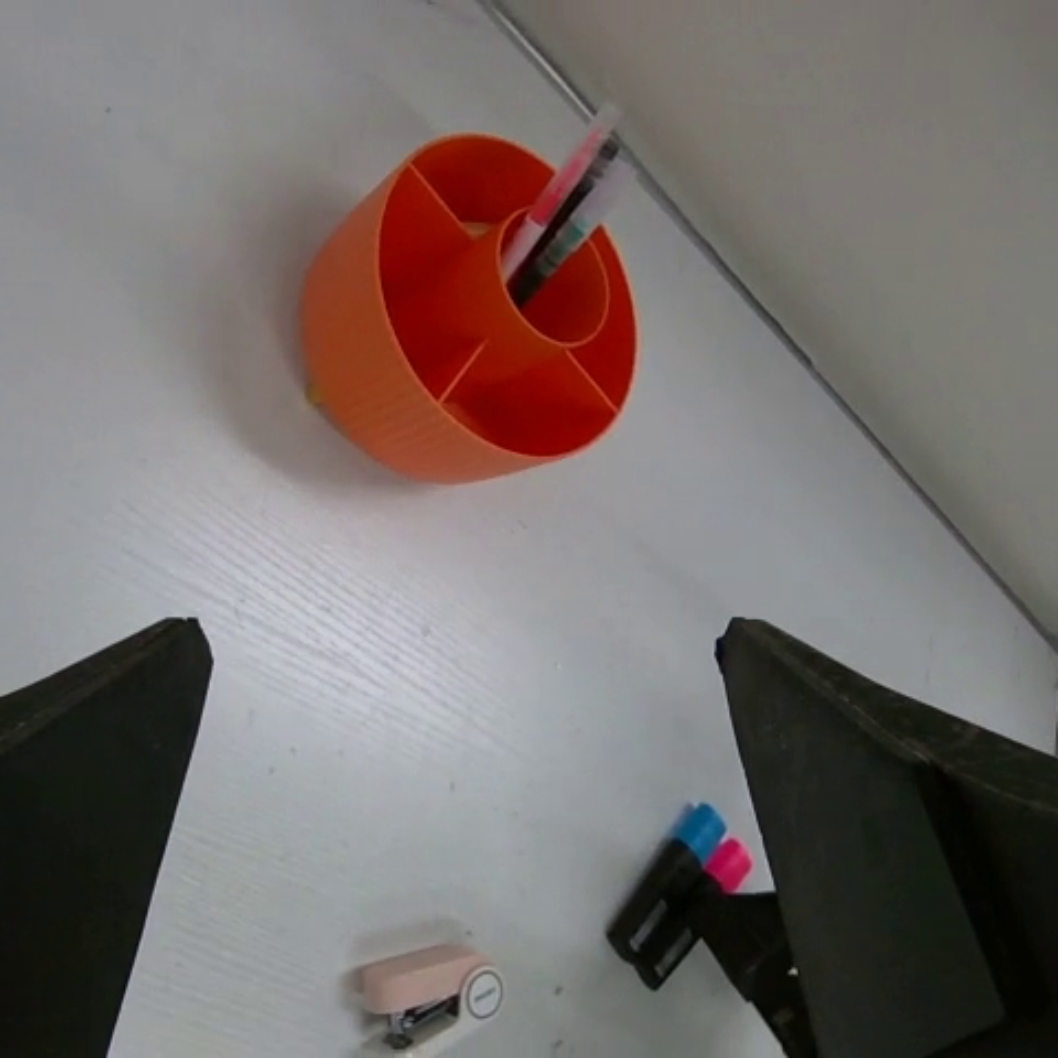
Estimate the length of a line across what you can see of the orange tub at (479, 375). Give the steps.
Physical span ≈ 14.4 cm
Edge pixels: (362, 202), (576, 450)
Span in pixels = sqrt((576 - 362)^2 + (450 - 202)^2) = 328 px
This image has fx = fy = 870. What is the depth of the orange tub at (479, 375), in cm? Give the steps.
Depth = focal length * physical span / span in pixels = 870 * 14.4 / 328 = 38.2 cm
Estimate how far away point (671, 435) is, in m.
0.579
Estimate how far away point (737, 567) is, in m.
0.602
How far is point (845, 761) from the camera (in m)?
0.099
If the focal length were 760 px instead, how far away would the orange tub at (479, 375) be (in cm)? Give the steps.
Depth = focal length * physical span / span in pixels = 760 * 14.4 / 328 = 33.4 cm
